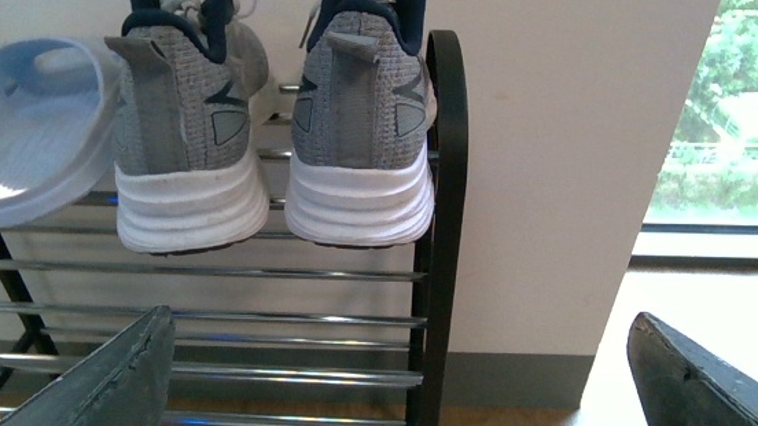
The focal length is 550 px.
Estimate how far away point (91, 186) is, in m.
0.320
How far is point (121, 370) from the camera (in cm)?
7.9
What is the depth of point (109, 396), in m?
0.076
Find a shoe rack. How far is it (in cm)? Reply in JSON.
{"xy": [414, 341], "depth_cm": 60.1}
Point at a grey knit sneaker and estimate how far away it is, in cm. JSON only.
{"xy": [190, 186], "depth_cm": 27.4}
